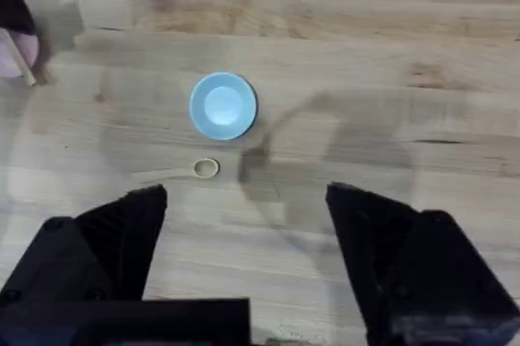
The span of the light blue plate from edge to edge is 78 mm.
